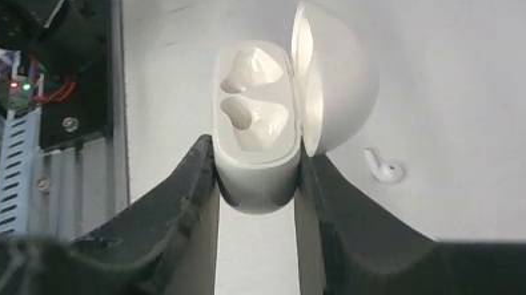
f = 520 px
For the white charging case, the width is 4.6 centimeters.
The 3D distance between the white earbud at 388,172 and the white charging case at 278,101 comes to 25.5 centimeters.
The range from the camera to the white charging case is 12.3 centimeters.
